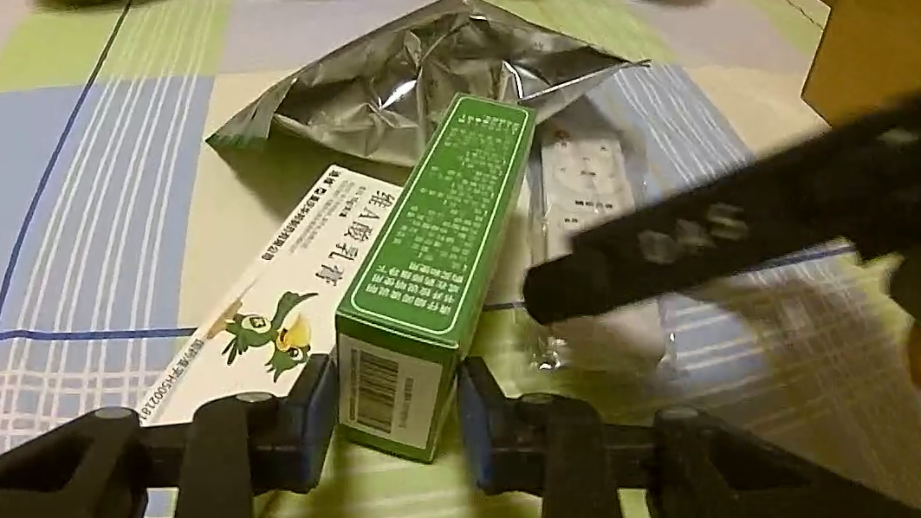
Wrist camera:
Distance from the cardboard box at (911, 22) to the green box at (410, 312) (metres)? 0.337 m
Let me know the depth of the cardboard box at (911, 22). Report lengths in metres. 0.272 m
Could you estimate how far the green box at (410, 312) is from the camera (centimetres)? 15.2 cm
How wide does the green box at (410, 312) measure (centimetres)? 3.1 cm
